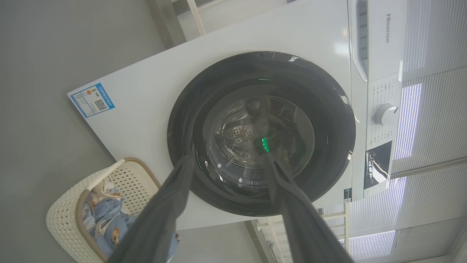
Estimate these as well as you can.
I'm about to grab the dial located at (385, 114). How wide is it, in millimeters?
~55 millimeters.
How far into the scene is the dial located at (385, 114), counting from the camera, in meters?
~0.434 meters.
